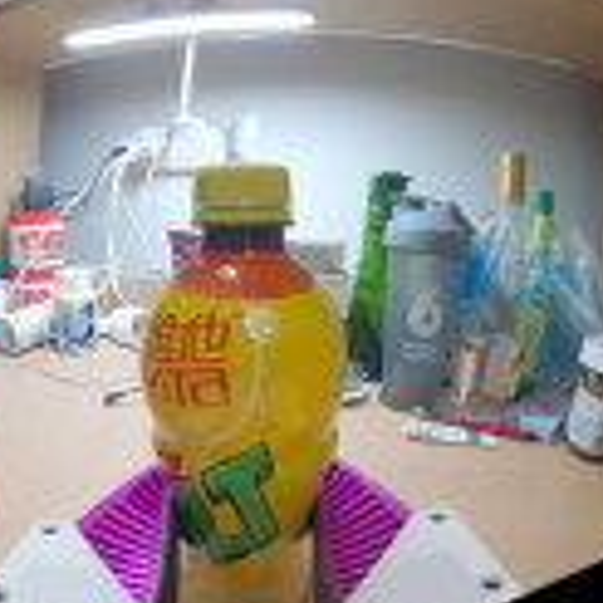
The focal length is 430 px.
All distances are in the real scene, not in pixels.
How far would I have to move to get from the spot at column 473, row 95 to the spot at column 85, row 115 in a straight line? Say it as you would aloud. Seventy-three centimetres.
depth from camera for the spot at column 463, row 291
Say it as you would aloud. Forty-three centimetres.
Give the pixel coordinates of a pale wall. column 281, row 144
